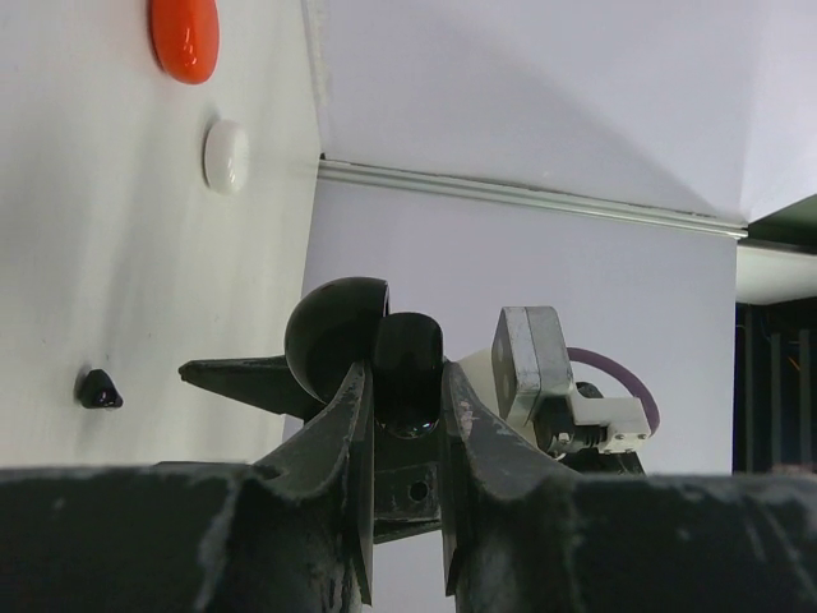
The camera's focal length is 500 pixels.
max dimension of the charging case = 3.4 centimeters
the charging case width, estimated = 1.8 centimeters
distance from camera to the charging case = 13.0 centimeters
